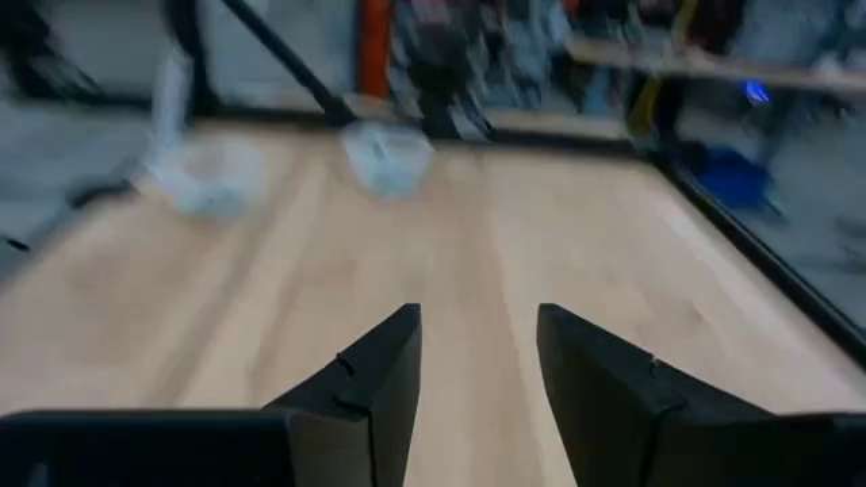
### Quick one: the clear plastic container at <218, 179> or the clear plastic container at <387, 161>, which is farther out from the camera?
the clear plastic container at <387, 161>

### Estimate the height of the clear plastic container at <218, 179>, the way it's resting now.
5.3 centimetres

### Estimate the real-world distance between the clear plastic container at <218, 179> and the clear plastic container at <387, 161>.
18.0 centimetres

